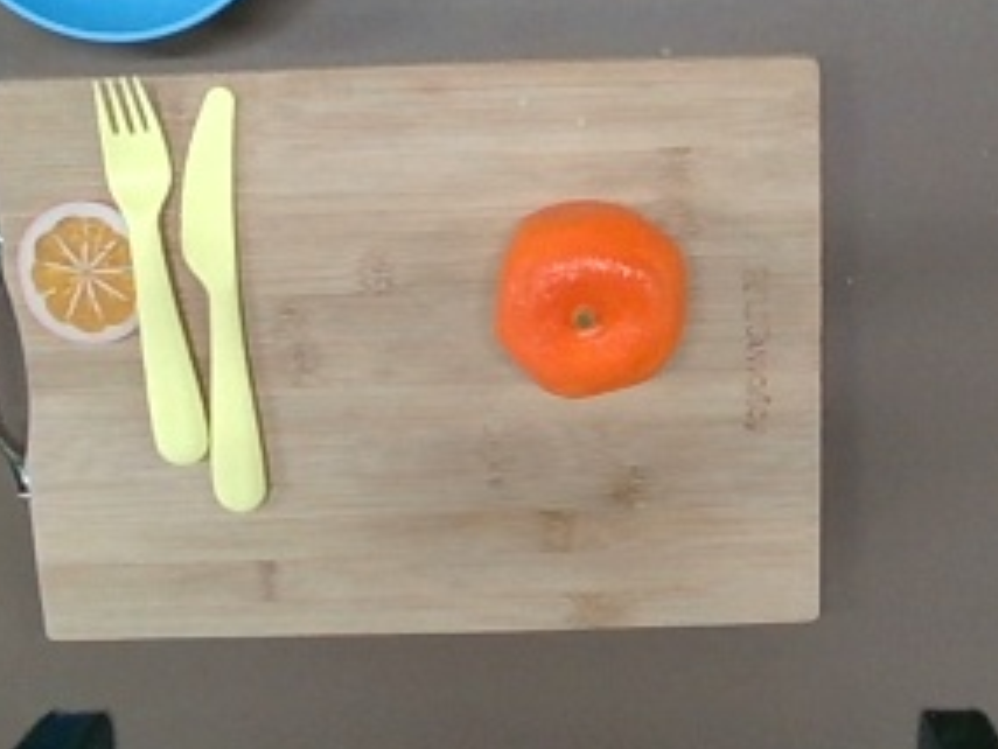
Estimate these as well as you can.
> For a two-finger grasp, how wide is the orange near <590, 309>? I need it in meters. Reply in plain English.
0.068 meters wide.
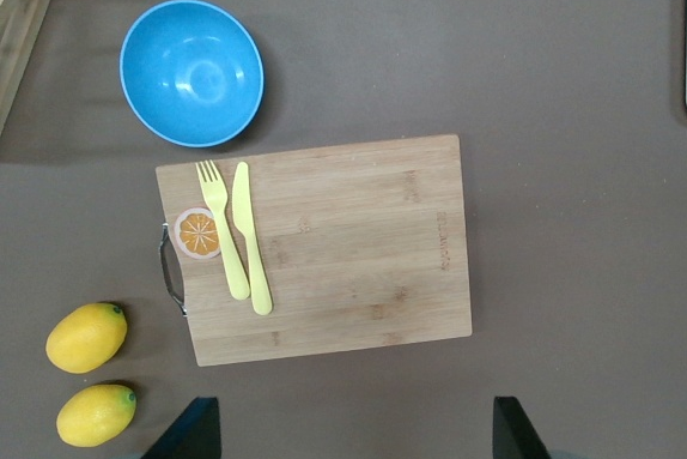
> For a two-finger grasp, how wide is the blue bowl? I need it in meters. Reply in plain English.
0.132 meters wide.
